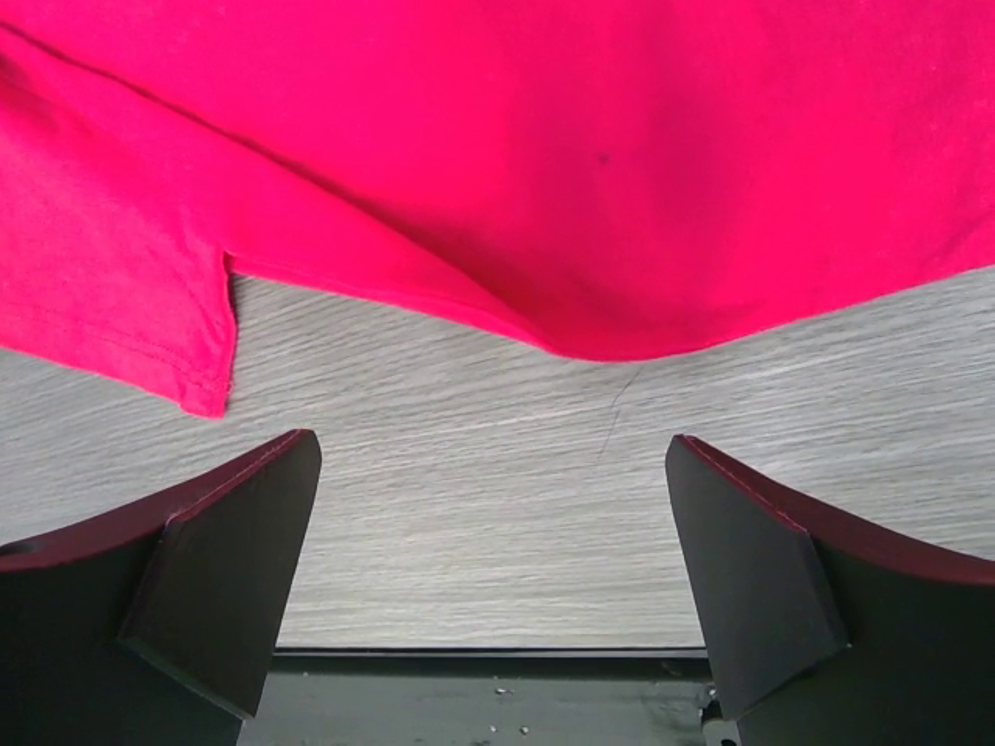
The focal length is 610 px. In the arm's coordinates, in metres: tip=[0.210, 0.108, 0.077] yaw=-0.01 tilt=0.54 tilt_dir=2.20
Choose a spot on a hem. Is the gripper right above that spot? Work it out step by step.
Hem: pixel (607, 352)
Going straight down, the gripper lands at: (554, 351)
Gap right in the image ~ 0.017 m
Gap up in the image ~ 0.001 m
Image right, in the arm's axes = (cos(yaw), sin(yaw)) = (cos(-0.01), sin(-0.01)) = (1.000, -0.010)
Image up, in the arm's axes = (-sin(yaw), cos(yaw)) = (0.010, 1.000)
Move = gap right * image right + gap up * image up = 0.017 * (1.000, -0.010) + 0.001 * (0.010, 1.000) = (0.017, 0.001) m
Goal = tip + move = (0.210, 0.108) + (0.017, 0.001) = (0.227, 0.109) m
Distance to move = sqrt(0.017**2 + 0.001**2) = 0.017 m
Lined up (within 0.02 m)? 0.017 < 0.02, so yes
